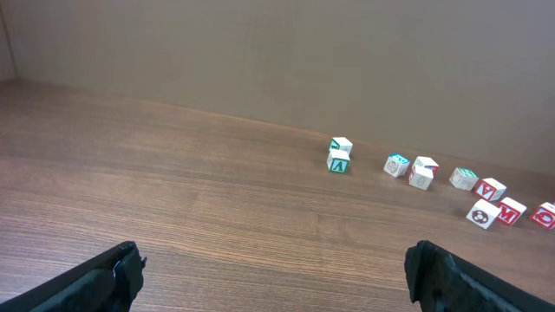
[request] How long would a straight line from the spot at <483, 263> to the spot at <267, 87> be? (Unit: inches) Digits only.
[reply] 18.4
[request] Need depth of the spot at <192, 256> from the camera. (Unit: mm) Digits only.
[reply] 293
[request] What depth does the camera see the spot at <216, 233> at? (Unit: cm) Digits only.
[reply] 32.6
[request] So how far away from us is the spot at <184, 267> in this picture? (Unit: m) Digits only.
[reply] 0.280
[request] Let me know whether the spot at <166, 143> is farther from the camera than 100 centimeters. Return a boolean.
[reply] False
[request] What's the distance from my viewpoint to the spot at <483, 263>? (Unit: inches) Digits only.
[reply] 14.3
